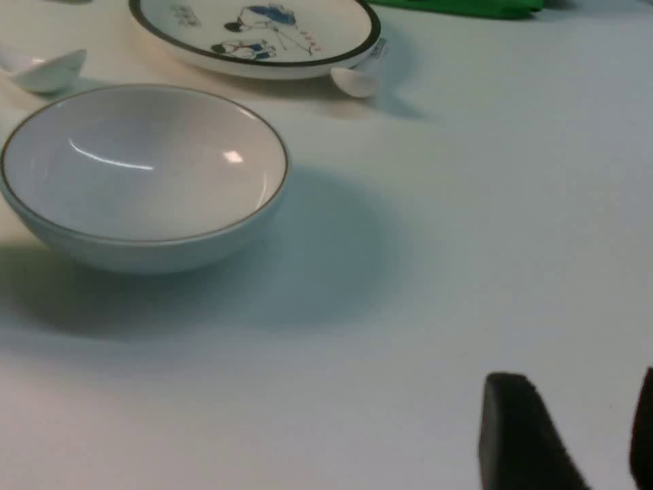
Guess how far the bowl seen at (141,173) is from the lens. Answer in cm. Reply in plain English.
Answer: The bowl seen at (141,173) sits 35.3 cm from the camera.
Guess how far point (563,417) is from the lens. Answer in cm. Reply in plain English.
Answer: Point (563,417) sits 26.3 cm from the camera.
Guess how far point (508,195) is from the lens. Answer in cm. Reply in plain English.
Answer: Point (508,195) sits 38.2 cm from the camera.
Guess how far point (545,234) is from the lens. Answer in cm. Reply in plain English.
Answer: Point (545,234) sits 35.8 cm from the camera.
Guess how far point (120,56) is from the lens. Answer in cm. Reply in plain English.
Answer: Point (120,56) sits 45.1 cm from the camera.
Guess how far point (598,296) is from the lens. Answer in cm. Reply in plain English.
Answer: Point (598,296) sits 32.3 cm from the camera.
